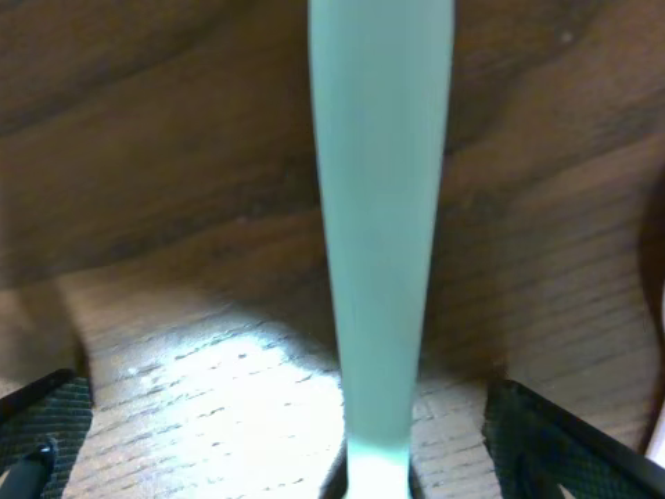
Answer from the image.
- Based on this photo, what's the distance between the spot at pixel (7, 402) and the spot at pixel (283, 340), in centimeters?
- Best guess: 5.2 centimeters.
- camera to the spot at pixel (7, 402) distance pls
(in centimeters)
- It's 7.3 centimeters away.
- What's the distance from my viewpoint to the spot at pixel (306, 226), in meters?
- 0.087 meters or so.
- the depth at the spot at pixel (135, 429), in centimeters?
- It's about 9.9 centimeters away.
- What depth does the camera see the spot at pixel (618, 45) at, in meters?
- I'd say 0.081 meters.
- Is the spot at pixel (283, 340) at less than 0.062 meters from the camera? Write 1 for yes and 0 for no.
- 0
